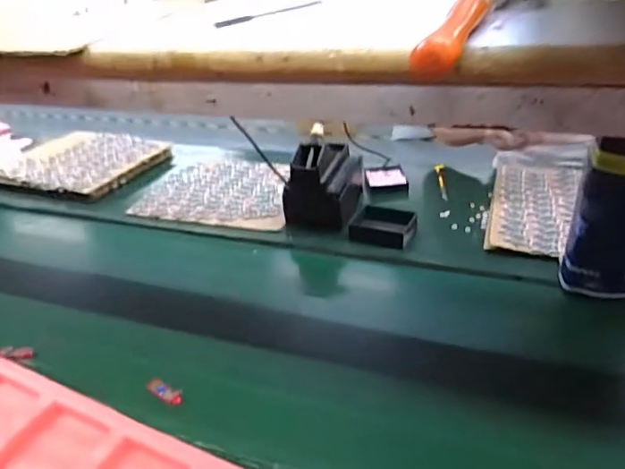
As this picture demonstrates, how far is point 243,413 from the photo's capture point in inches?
24.50

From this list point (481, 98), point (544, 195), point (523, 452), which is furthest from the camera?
point (544, 195)

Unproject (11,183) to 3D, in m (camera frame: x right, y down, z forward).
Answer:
(-0.714, -0.120, 1.205)

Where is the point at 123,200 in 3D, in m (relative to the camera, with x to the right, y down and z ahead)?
(-0.416, -0.074, 1.122)

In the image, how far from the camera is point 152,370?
682 mm

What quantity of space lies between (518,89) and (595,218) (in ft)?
1.614

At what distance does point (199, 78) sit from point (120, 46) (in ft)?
0.206

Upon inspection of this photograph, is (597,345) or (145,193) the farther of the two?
(145,193)

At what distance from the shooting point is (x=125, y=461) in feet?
1.739

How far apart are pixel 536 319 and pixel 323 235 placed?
37.6 centimetres

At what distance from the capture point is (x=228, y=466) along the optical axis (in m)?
0.508

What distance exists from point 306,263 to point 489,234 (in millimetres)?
324

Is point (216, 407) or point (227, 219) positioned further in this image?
point (227, 219)

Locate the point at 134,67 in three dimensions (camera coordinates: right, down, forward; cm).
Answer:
(-11.6, -10.9, 33.1)

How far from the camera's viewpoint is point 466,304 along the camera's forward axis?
84.7 cm

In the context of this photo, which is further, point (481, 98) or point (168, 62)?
point (168, 62)

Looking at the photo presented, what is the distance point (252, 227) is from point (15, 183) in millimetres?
641

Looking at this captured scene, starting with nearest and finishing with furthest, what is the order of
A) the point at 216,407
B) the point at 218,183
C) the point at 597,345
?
the point at 216,407 < the point at 597,345 < the point at 218,183

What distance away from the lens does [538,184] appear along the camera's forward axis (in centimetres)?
101.5

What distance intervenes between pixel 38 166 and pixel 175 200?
0.428m

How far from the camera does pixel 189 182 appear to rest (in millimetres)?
1150

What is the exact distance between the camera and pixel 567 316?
2.496 feet

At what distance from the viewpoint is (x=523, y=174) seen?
1.066 m
